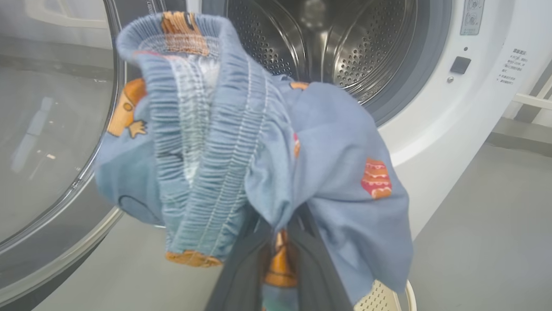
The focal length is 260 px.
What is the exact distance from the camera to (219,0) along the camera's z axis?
313mm

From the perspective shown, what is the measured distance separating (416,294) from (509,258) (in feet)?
1.03

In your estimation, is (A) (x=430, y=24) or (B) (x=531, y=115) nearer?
(A) (x=430, y=24)

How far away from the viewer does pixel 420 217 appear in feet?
1.60

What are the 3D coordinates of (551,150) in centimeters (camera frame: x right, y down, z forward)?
(126.0, -2.2, 108.3)

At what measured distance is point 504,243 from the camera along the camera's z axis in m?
0.65

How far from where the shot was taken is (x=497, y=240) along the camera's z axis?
2.150ft

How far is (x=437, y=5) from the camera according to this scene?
0.974 feet

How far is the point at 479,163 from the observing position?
0.95 metres

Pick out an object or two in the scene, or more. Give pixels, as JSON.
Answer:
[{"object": "light blue garment", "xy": [265, 142]}]

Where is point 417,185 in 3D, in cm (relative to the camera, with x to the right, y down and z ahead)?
(24.9, 5.3, 44.3)

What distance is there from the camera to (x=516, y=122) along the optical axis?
1.21 m

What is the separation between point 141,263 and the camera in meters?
0.52

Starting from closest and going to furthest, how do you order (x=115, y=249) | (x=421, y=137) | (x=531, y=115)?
(x=421, y=137)
(x=115, y=249)
(x=531, y=115)

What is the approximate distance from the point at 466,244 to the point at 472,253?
0.03m

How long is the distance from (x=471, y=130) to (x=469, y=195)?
550mm

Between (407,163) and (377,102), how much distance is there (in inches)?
4.60

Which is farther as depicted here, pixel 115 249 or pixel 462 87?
pixel 115 249
